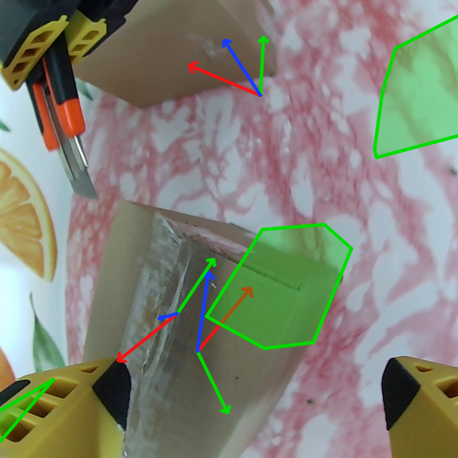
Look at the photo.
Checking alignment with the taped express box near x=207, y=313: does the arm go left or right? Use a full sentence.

The side of the gripper that the taped express box near x=207, y=313 is on is the left.

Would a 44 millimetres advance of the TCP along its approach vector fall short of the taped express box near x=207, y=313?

Yes.

